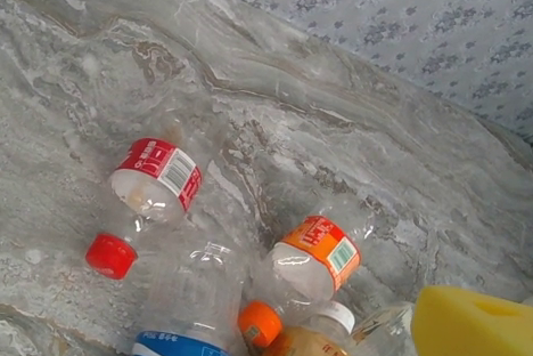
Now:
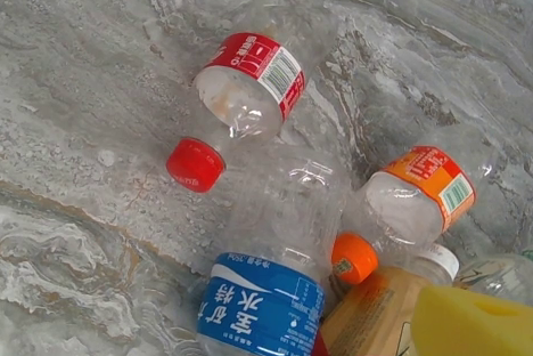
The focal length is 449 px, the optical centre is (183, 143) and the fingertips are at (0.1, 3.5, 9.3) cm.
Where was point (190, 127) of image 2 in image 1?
[109, 220]
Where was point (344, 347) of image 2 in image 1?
out of view
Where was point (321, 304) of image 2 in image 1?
out of view
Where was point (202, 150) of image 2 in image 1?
[114, 243]
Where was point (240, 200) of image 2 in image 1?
[157, 282]
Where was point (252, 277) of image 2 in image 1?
[163, 351]
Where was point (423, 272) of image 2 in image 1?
[322, 328]
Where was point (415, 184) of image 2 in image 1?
[307, 251]
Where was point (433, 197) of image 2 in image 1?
[322, 261]
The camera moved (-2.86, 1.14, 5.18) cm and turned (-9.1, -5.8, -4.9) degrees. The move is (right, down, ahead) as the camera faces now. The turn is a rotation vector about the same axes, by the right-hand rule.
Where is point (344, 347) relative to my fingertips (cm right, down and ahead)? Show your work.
In image 1: out of view, so can't triangulate
Estimated depth ≈ 25.8 cm
Right of the camera ≈ 9.4 cm
Down from the camera ≈ 11.9 cm
From the fingertips = (right, down, depth) - fingertips = (9.4, 11.9, 25.8) - (0.1, 3.5, 9.3) = (9.3, 8.4, 16.5) cm
Between the fingers? no
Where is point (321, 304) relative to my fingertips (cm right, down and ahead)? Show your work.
In image 1: out of view, so can't triangulate
Estimated depth ≈ 24.2 cm
Right of the camera = (x - centre x) * depth / focal length = (321 - 183) * 24.2 / 449 = 7.4 cm
Down from the camera = (y - centre y) * depth / focal length = (304 - 143) * 24.2 / 449 = 8.7 cm
From the fingertips = (right, down, depth) - fingertips = (7.4, 8.7, 24.2) - (0.1, 3.5, 9.3) = (7.3, 5.2, 14.9) cm
Between the fingers? no
